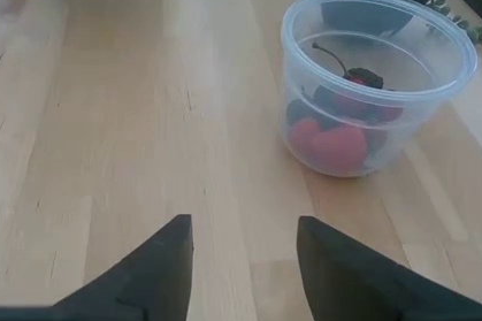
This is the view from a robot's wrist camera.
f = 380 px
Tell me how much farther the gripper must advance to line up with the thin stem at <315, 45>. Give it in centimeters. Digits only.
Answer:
17.4
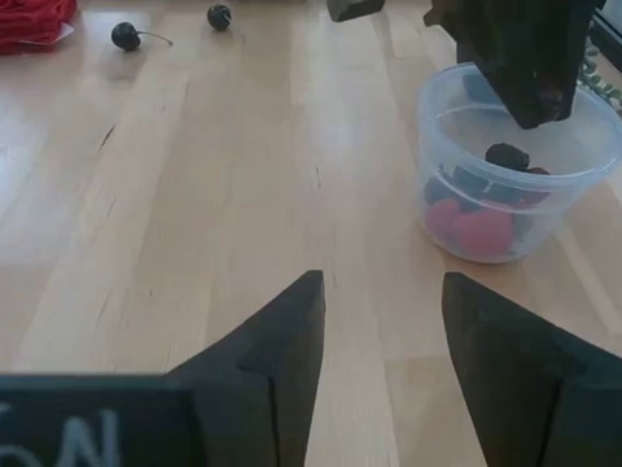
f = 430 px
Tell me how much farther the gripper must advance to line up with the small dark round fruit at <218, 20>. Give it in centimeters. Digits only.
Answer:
39.4
